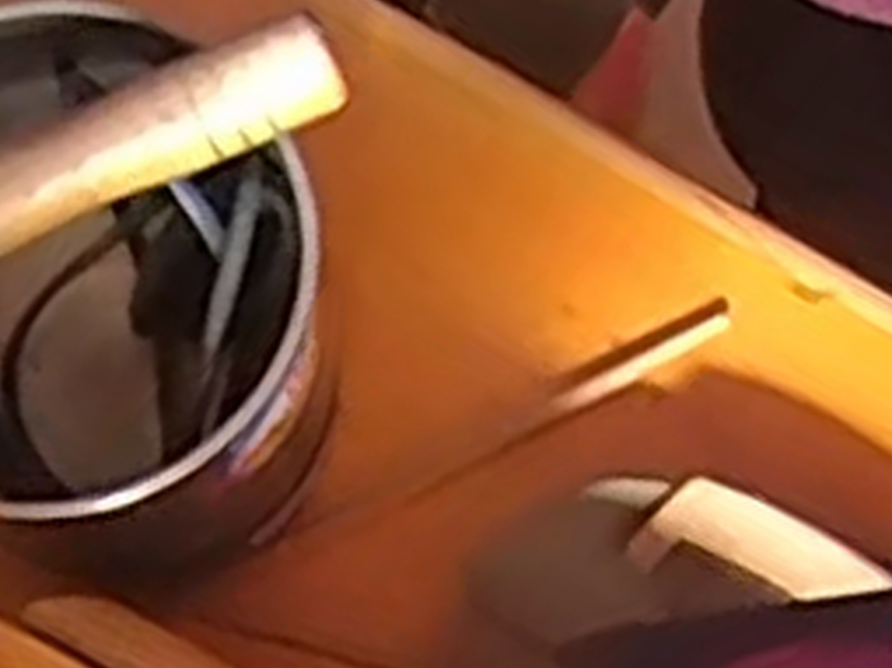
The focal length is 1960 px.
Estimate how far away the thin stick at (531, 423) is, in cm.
53.9
